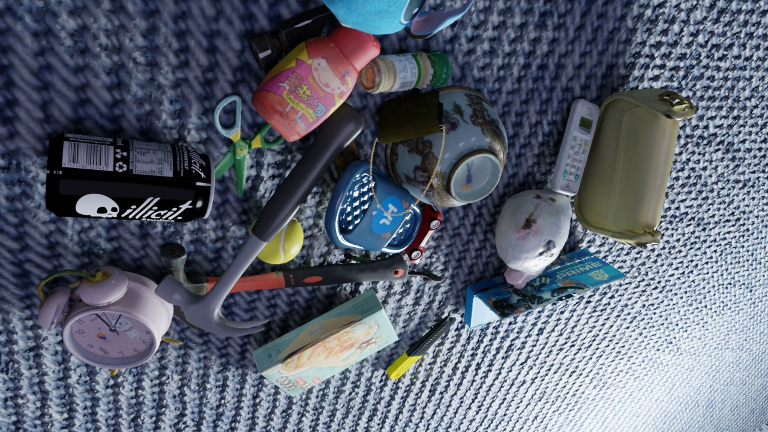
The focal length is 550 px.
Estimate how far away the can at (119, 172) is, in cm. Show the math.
Edges: (45, 177), (213, 185)
Physical size ≈ 16.9 cm
Size in the image = √((213 − 45)² + (185 − 177)²) = 168 px
Distance from the camera = focal length × physical size ÷ size in the image = 550 × 16.9 ÷ 168 = 55.3 cm
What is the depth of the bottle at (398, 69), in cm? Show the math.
Edges: (358, 76), (451, 69)
Physical size ≈ 10.2 cm
Size in the image = √((451 − 358)² + (76 − 69)²) = 93 px
Distance from the camera = focal length × physical size ÷ size in the image = 550 × 10.2 ÷ 93 = 60.3 cm
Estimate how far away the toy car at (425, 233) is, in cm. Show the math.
Edges: (434, 206), (412, 263)
Physical size ≈ 8.7 cm
Size in the image = √((434 − 412)² + (263 − 206)²) = 61 px
Distance from the camera = focal length × physical size ÷ size in the image = 550 × 8.7 ÷ 61 = 78.4 cm
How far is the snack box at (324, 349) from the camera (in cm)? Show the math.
Edges: (264, 376), (385, 312)
Physical size ≈ 20.7 cm
Size in the image = √((385 − 264)² + (376 − 312)²) = 137 px
Distance from the camera = focal length × physical size ÷ size in the image = 550 × 20.7 ÷ 137 = 83.1 cm
